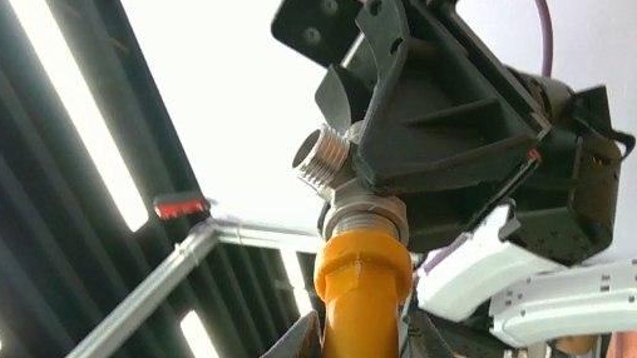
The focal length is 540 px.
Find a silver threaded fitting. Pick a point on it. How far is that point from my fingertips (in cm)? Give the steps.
Where the fingertips would meet: pixel (369, 325), depth ≈ 14.9 cm
Silver threaded fitting: pixel (324, 150), depth ≈ 16.7 cm
Ahead = object depth - fingertip depth = 16.7 - 14.9 = 1.8 cm
Right of the fingertips ≈ -1.5 cm
Down from the fingertips ≈ -5.2 cm
Distance = √(ahead² + right² + down²) = √(1.8² + (-1.5)² + (-5.2)²) = 5.7 cm
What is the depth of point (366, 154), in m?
0.166
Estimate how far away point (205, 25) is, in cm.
76.5
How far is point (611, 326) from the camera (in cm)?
45.7
